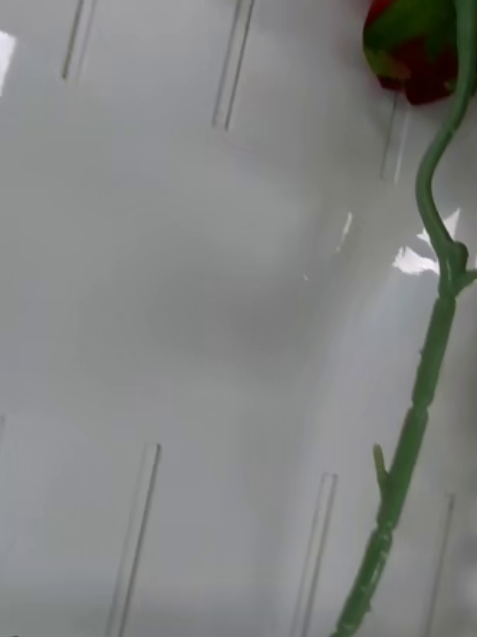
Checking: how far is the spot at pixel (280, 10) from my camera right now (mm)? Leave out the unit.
197

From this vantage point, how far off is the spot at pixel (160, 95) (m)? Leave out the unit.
0.187

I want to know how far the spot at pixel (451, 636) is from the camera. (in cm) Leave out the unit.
19.0

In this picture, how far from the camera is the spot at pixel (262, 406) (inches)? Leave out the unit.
7.3

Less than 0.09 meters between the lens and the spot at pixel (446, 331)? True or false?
false

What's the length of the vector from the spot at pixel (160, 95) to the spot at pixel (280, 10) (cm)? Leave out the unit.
5.1

